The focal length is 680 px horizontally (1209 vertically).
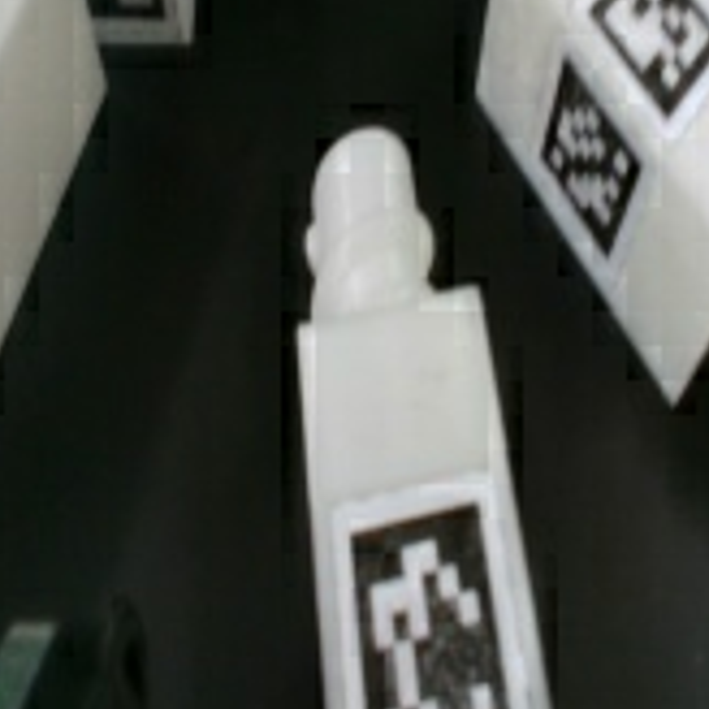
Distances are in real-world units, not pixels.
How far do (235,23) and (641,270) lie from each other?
100 millimetres

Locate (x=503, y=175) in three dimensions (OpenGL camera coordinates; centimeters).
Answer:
(3.5, 2.4, -15.7)

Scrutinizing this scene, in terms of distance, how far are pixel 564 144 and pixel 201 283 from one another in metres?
0.079

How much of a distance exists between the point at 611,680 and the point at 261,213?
0.294 feet

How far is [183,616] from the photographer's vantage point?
5.02 inches

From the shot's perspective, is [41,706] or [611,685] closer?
[41,706]

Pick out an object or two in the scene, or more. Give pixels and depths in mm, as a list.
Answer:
- pegged leg [412,477]: 103 mm

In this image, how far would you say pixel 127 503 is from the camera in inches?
5.25

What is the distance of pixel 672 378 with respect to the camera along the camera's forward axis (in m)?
0.137

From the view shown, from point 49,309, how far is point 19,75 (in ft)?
0.090

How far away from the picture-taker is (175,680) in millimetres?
124

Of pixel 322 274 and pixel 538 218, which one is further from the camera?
pixel 538 218

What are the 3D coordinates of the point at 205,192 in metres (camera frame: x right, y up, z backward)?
(-0.033, 0.020, -0.154)

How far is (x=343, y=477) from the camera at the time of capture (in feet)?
0.338

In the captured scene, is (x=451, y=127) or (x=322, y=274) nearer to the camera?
(x=322, y=274)

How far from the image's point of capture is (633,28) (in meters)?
0.131

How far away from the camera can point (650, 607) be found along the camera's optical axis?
12.9cm

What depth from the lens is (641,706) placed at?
0.124 metres
